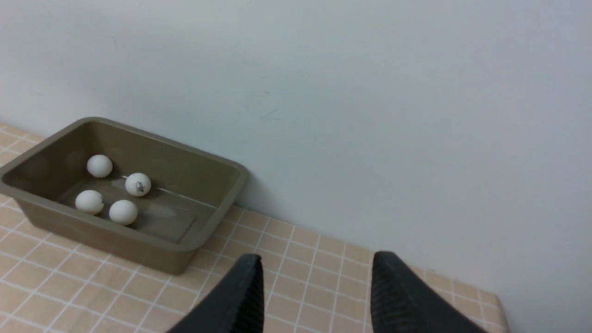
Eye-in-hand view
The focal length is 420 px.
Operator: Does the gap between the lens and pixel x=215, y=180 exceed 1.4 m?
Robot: no
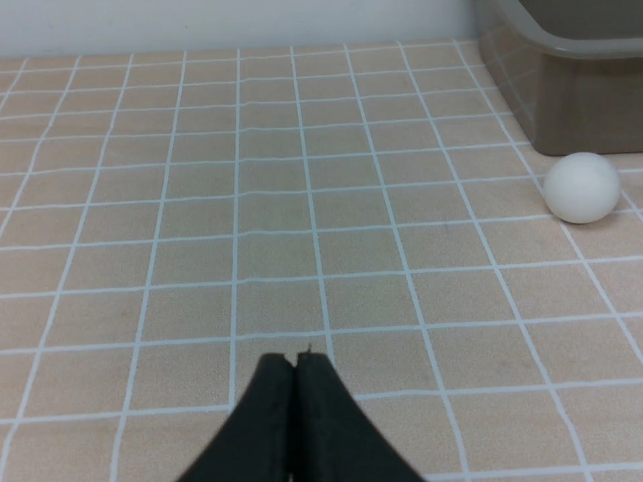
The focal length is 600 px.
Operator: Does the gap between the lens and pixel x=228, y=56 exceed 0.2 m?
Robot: yes
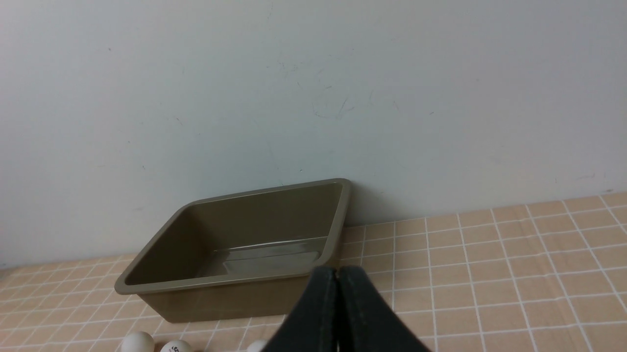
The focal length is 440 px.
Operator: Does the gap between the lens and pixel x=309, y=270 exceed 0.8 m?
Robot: no
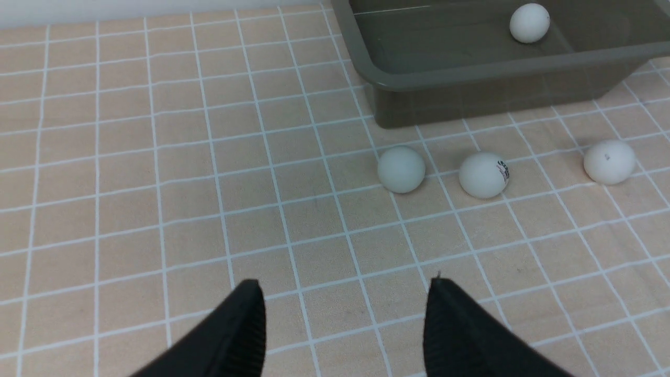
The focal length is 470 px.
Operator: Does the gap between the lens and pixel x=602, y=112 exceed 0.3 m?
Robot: yes
